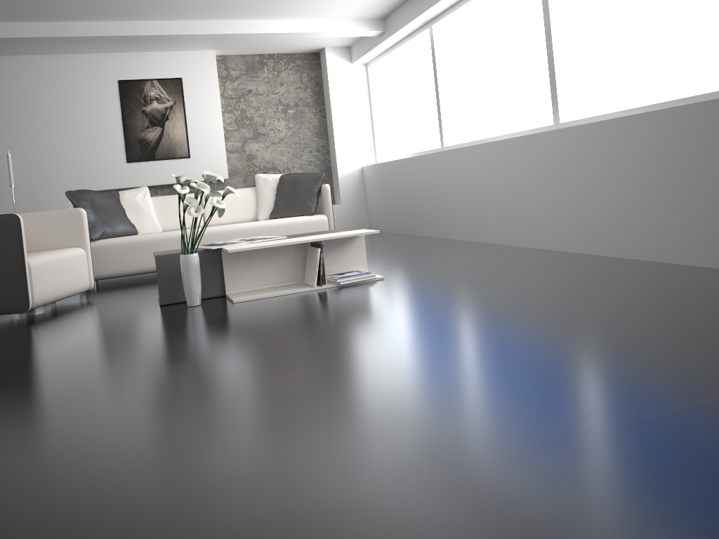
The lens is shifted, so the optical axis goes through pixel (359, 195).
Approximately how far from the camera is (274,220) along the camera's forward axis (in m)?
5.63

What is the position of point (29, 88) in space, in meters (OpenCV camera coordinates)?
(-3.81, -1.23, 7.14)

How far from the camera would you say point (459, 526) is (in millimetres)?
1088

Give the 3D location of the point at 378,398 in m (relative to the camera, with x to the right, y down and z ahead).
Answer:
(0.06, 0.58, 1.78)

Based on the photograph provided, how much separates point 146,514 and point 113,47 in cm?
683

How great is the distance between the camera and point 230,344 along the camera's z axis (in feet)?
8.57

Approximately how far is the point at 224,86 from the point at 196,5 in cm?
221

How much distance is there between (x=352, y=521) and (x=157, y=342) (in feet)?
6.22

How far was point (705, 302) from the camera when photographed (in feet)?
8.24

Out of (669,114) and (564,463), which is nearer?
(564,463)

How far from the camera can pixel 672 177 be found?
3431 millimetres

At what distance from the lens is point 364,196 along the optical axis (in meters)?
8.41

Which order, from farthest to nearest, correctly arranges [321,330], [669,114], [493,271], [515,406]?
[493,271] → [669,114] → [321,330] → [515,406]

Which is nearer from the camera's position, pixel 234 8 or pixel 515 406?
pixel 515 406

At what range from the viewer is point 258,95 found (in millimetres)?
8255

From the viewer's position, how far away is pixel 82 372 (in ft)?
7.90

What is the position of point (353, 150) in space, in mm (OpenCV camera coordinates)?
(-81, -607, 8369)

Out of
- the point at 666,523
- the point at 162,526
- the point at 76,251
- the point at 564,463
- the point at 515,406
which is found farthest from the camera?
the point at 76,251

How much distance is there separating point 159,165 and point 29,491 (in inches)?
256

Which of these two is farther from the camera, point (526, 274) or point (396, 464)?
point (526, 274)

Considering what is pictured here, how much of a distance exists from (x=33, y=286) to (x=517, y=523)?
3.56 metres

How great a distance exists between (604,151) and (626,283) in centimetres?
115

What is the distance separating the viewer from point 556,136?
4.36 m
